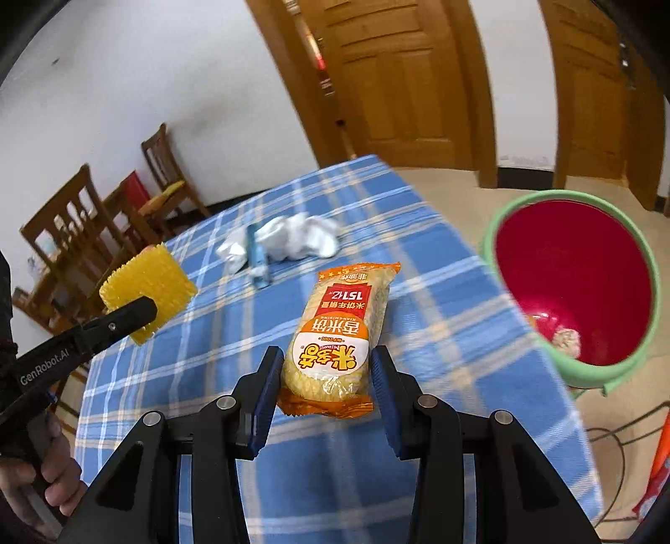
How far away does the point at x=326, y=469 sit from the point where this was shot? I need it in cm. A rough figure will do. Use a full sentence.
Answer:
In this image, the depth of the point at x=326, y=469 is roughly 13 centimetres.
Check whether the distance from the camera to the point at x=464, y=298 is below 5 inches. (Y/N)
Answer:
N
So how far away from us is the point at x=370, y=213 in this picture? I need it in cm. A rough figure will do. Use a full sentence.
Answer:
The point at x=370, y=213 is at a depth of 28 centimetres.
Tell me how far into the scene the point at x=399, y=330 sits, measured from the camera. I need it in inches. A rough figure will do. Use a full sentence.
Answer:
Seen from the camera, the point at x=399, y=330 lies at a depth of 7 inches.
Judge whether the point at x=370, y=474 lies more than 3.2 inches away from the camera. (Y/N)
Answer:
Y
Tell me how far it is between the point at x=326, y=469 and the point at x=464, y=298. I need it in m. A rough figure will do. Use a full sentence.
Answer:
As the crow flies, the point at x=326, y=469 to the point at x=464, y=298 is 0.15 metres.
